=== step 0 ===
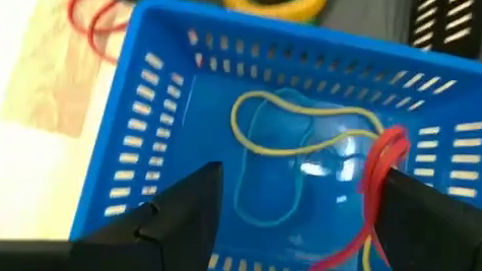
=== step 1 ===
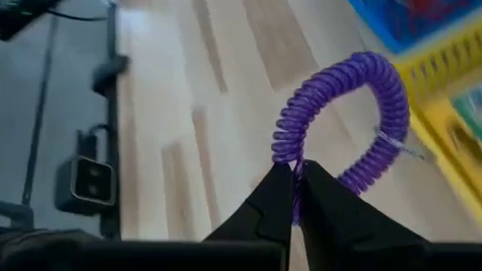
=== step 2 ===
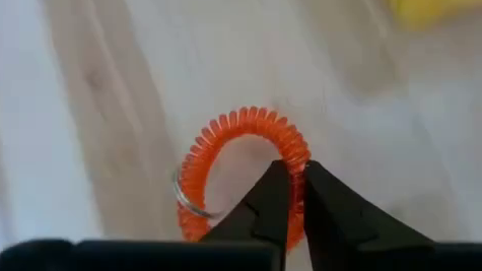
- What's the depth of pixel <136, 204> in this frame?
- 136 mm.
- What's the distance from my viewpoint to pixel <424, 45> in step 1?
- 186 mm.
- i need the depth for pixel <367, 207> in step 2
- 71 mm.
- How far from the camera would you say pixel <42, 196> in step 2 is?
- 143 mm.
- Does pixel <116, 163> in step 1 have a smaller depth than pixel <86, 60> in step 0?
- No.
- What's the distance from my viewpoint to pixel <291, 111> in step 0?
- 173 mm.
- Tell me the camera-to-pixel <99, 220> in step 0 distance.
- 128 mm.
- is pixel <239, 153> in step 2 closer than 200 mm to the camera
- Yes.
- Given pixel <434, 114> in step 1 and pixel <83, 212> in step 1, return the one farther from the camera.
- Pixel <83, 212> in step 1.
